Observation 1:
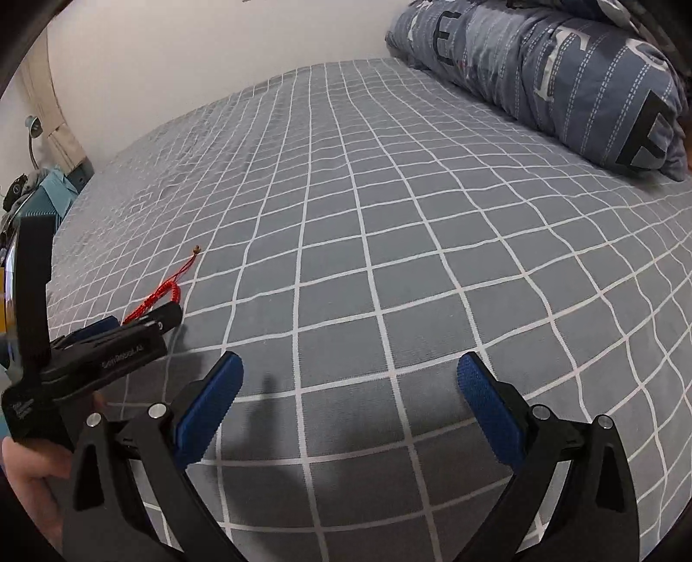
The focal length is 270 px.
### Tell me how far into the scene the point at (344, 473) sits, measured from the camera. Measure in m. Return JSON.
{"estimate_m": 0.098}

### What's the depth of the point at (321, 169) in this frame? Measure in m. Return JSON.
{"estimate_m": 0.301}

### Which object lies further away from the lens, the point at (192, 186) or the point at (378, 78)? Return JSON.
{"estimate": "point at (378, 78)"}

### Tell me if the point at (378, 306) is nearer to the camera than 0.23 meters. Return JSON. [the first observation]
{"estimate": true}

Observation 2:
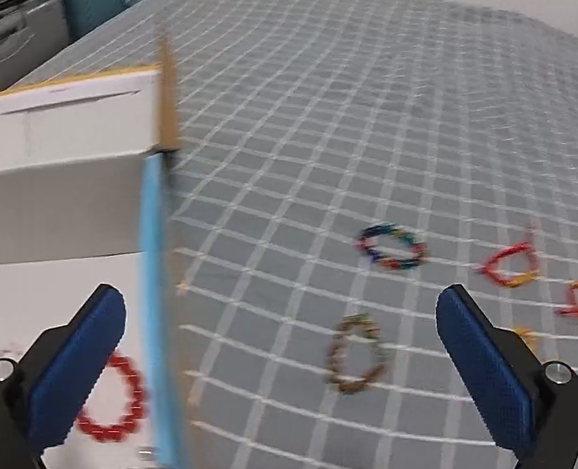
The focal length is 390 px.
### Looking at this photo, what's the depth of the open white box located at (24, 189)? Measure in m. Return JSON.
{"estimate_m": 0.275}

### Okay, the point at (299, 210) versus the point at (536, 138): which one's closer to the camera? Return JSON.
{"estimate": "point at (299, 210)"}

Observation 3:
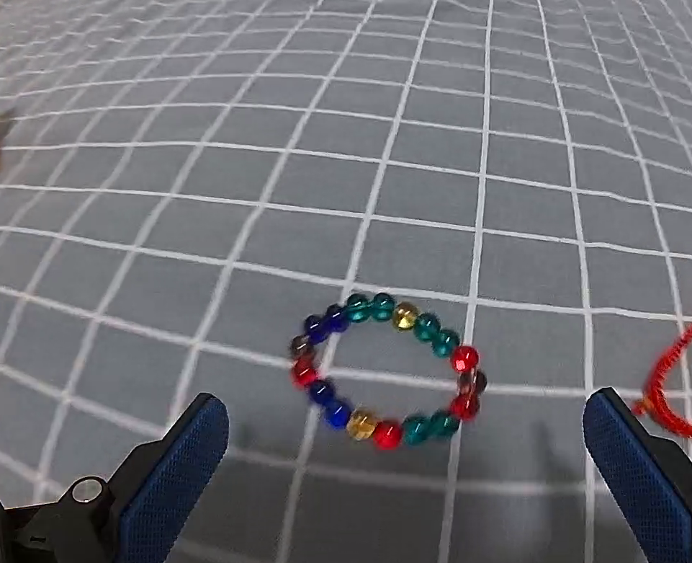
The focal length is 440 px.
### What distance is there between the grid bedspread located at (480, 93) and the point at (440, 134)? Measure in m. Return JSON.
{"estimate_m": 0.055}

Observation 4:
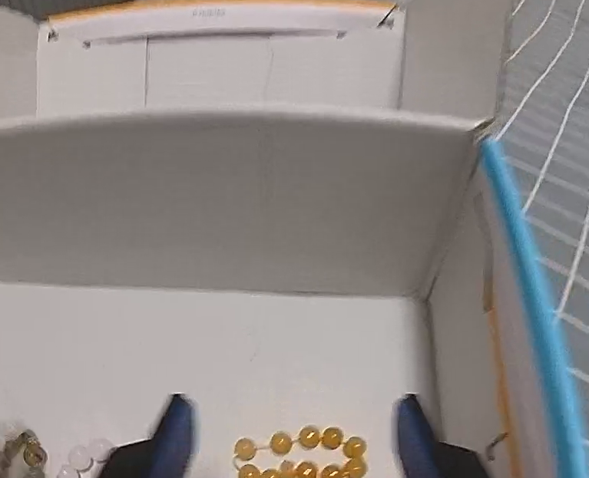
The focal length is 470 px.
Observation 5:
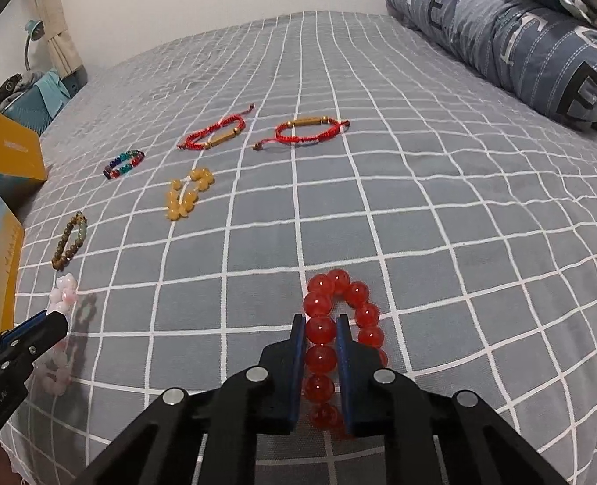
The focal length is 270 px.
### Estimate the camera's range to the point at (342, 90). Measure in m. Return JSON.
{"estimate_m": 0.352}

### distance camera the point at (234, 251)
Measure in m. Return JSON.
{"estimate_m": 0.176}

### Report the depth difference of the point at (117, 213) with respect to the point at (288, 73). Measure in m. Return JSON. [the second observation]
{"estimate_m": -0.355}

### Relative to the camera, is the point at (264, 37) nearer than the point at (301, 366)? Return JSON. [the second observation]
{"estimate": false}

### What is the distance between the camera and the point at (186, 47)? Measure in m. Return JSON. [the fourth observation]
{"estimate_m": 0.388}

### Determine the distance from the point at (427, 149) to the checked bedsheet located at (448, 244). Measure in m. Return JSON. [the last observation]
{"estimate_m": 0.114}

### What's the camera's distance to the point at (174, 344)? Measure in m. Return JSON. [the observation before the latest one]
{"estimate_m": 0.245}

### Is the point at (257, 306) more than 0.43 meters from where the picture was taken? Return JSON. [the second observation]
{"estimate": false}

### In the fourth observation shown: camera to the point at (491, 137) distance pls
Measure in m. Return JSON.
{"estimate_m": 0.177}

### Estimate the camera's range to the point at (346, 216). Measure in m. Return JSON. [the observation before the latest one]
{"estimate_m": 0.219}

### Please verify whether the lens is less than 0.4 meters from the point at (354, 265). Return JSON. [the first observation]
{"estimate": true}

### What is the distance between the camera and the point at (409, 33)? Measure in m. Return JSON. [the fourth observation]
{"estimate_m": 0.365}

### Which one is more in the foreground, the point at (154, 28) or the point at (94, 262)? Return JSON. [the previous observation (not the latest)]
{"estimate": "point at (94, 262)"}

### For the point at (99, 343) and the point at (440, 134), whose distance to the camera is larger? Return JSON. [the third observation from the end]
{"estimate": "point at (440, 134)"}

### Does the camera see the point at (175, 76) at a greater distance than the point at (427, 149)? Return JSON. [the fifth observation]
{"estimate": true}

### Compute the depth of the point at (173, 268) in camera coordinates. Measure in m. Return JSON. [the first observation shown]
{"estimate_m": 0.221}

